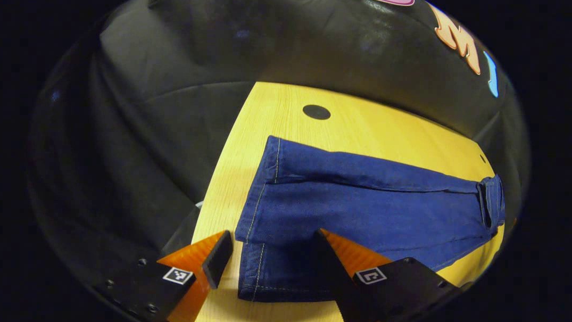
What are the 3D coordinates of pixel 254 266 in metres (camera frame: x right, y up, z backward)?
(-0.026, -0.106, -0.122)

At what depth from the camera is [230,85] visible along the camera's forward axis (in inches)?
15.09

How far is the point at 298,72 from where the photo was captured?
36.8 cm

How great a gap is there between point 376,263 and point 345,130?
270mm

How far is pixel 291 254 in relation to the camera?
13.4 centimetres

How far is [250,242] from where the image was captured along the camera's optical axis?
0.458 ft

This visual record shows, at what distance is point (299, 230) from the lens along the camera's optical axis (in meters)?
0.154

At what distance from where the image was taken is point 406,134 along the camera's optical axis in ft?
1.084

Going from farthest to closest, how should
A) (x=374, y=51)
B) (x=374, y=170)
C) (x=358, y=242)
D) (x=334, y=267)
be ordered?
(x=374, y=51) → (x=374, y=170) → (x=358, y=242) → (x=334, y=267)

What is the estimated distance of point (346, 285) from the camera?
63 mm

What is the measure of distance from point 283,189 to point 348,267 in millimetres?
120

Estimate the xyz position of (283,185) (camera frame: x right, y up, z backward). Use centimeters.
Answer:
(-0.2, -3.1, -18.8)

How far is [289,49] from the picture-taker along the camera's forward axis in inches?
12.27

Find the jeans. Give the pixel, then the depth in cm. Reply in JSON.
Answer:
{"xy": [360, 204], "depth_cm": 18.0}

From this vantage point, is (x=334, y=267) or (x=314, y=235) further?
(x=314, y=235)

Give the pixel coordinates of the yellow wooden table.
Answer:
(275,114)

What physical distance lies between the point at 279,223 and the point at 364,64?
42.6 centimetres

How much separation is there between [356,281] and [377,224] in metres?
0.122

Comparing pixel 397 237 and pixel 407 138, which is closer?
pixel 397 237
